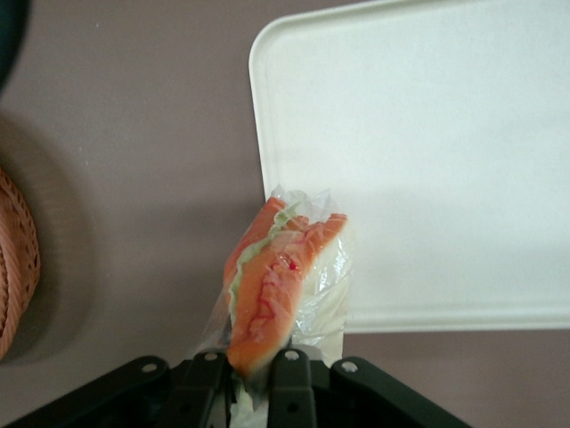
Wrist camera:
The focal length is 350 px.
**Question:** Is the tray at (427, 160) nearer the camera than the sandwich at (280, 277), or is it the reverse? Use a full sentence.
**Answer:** Of the tray at (427, 160) and the sandwich at (280, 277), the shallower in depth is the sandwich.

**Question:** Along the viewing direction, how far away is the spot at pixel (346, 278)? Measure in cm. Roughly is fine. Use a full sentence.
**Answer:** Along the camera's viewing axis, the spot at pixel (346, 278) is 17 cm out.

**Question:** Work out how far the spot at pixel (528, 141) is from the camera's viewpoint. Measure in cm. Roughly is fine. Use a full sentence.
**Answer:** The camera is separated from the spot at pixel (528, 141) by 27 cm.

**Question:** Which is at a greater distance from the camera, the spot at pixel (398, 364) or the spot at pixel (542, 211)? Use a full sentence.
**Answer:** Of the spot at pixel (398, 364) and the spot at pixel (542, 211), the more distant from the viewpoint is the spot at pixel (398, 364).

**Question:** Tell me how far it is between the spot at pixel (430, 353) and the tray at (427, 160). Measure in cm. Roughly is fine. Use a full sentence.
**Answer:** The real-world distance between the spot at pixel (430, 353) and the tray at (427, 160) is approximately 18 cm.

